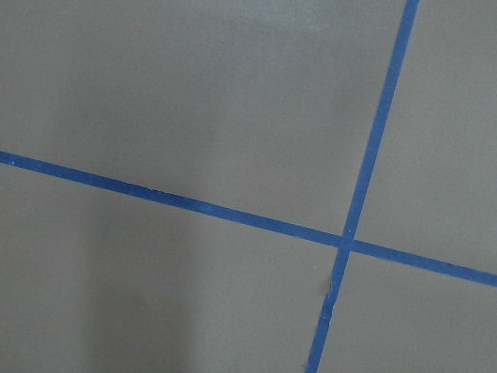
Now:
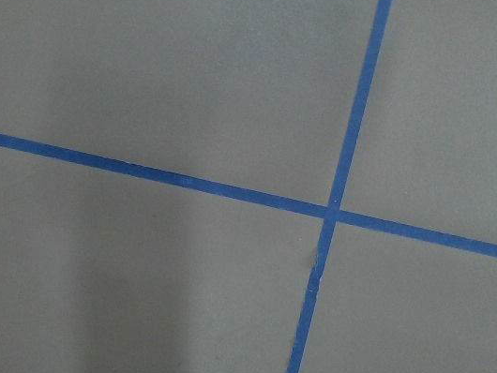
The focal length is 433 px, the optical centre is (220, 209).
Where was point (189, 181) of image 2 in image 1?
[209, 208]
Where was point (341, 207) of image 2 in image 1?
[356, 237]
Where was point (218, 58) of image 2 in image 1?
[239, 90]
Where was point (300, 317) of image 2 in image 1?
[313, 342]
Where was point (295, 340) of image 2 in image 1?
[307, 365]
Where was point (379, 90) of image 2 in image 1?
[394, 125]
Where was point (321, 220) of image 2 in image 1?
[335, 249]
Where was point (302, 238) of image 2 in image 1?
[316, 266]
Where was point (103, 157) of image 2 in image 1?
[126, 183]
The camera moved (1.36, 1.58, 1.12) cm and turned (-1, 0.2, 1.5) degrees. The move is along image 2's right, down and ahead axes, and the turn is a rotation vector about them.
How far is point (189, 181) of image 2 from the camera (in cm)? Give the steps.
Match in image 1: (209, 208)
Lens distortion: small
With the camera's turn undone = (209, 208) rotated by (1, -0.2, -1.5) degrees = (207, 201)
Disparity in y = 201 − 181 = 20 px
Pixels from centre = 201 − 209 = -8 px
Depth = (focal length × move down − pixels from centre × move ahead) ÷ disparity = (433 × 1.58 − (-8) × 1.12) ÷ 20 = (684.14 − (-8.96)) ÷ 20 = 693.1 ÷ 20 = 34.7 cm
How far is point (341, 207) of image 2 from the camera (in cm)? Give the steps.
Match in image 1: (356, 237)
Lens distortion: small
With the camera's turn undone = (356, 237) rotated by (1, -0.2, -1.5) degrees = (355, 226)
Disparity in y = 226 − 207 = 19 px
Pixels from centre = 226 − 209 = 17 px
Depth = (focal length × move down − pixels from centre × move ahead) ÷ disparity = (433 × 1.58 − 17 × 1.12) ÷ 19 = (684.14 − 19.04) ÷ 19 = 665.1 ÷ 19 = 35.0 cm
